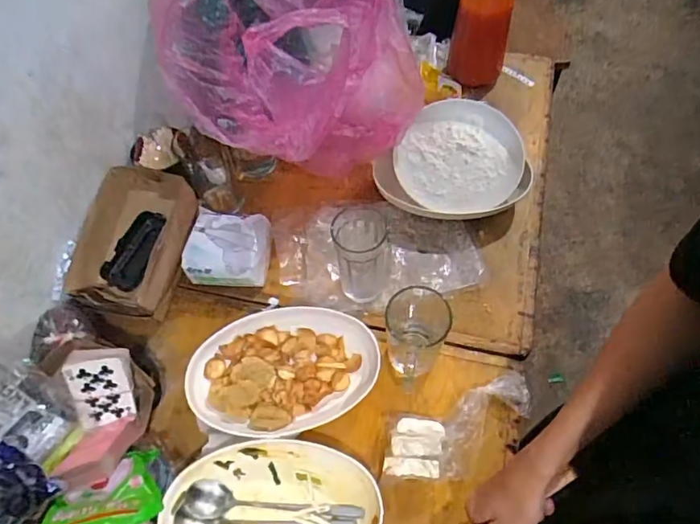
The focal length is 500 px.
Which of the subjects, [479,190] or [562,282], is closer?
[479,190]

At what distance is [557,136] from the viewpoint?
5.586 ft

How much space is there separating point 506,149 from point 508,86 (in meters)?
0.183

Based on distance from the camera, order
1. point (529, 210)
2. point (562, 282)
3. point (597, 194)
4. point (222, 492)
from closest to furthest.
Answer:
point (222, 492)
point (529, 210)
point (562, 282)
point (597, 194)

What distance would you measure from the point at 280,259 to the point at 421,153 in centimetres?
26.8

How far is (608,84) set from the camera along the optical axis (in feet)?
5.841

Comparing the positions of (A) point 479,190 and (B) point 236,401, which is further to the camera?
(A) point 479,190

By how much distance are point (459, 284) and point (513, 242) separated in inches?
4.26

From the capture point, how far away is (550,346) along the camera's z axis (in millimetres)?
1369

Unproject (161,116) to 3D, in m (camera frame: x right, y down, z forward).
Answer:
(-0.289, -0.224, 0.789)

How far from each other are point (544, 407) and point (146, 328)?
102.1cm

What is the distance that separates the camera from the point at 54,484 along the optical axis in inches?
19.07

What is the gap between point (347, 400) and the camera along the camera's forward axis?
0.610m

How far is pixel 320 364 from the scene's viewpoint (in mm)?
639

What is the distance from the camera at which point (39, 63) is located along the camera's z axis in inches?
21.62

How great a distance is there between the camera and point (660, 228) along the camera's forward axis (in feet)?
5.399

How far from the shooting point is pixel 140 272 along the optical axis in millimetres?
682

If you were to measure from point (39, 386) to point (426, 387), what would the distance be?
1.427 feet

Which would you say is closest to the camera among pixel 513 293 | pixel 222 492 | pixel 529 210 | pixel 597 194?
pixel 222 492

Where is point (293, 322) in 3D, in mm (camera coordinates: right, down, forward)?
(-73, 80, 655)

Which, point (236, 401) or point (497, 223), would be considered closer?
point (236, 401)

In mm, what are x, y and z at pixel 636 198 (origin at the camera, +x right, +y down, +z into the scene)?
(976, -217, 1693)

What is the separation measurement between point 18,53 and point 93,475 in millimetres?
430
